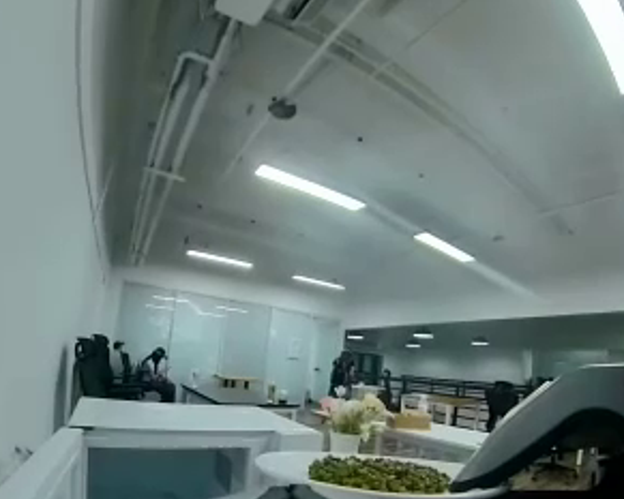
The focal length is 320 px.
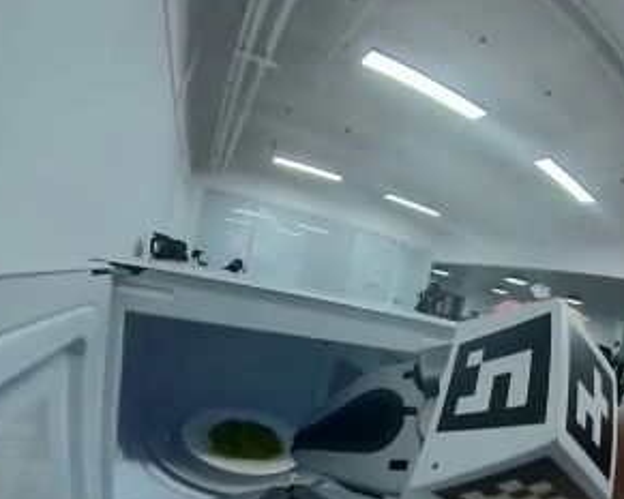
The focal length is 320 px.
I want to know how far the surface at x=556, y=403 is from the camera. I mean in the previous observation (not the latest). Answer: The surface at x=556, y=403 sits about 0.12 m away.
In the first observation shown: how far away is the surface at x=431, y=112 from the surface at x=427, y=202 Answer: 1.96 m or so.
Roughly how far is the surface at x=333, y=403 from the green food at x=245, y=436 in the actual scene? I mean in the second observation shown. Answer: The distance is about 0.19 m.
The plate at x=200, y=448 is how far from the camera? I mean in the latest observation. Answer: Close to 0.30 m.
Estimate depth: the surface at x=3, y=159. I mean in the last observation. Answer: 0.45 m from the camera.
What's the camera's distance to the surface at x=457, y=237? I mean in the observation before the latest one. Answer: Close to 5.27 m.
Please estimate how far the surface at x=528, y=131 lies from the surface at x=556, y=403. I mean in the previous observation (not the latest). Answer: It comes to 3.47 m.
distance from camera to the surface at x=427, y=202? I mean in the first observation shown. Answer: Approximately 4.56 m.
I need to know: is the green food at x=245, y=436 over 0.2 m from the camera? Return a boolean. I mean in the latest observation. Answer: True
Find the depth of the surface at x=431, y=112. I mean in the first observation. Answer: Estimated at 2.76 m.
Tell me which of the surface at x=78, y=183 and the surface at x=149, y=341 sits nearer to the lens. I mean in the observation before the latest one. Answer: That's the surface at x=78, y=183.
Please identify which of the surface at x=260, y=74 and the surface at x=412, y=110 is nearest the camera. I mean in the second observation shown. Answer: The surface at x=260, y=74 is the nearer one.
